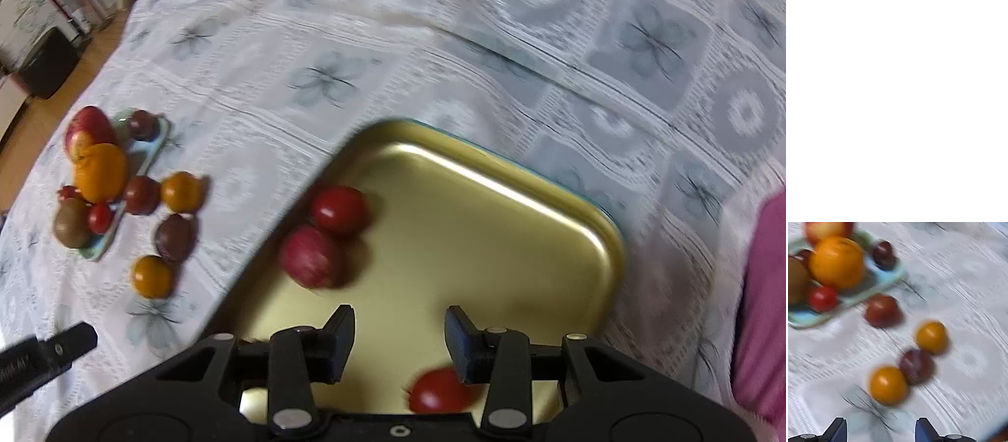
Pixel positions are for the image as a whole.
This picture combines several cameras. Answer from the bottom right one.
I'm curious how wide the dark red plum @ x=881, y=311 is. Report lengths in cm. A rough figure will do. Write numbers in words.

four centimetres

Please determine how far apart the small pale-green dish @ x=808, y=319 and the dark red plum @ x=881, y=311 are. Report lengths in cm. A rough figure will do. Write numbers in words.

nine centimetres

